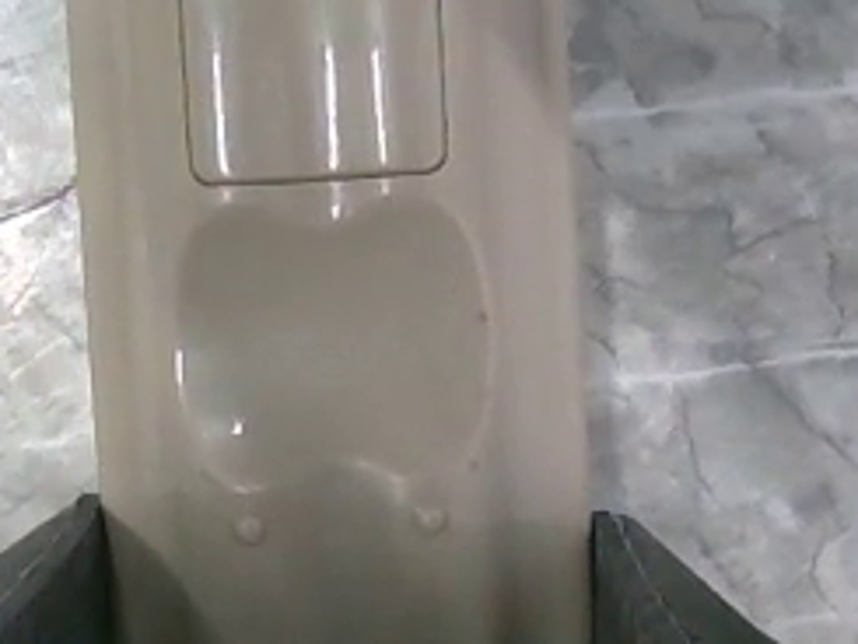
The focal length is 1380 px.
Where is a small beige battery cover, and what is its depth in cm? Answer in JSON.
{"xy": [313, 47], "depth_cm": 12.7}
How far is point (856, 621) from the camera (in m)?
0.15
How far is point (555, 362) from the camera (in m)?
0.13
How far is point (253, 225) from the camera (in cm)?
12.9
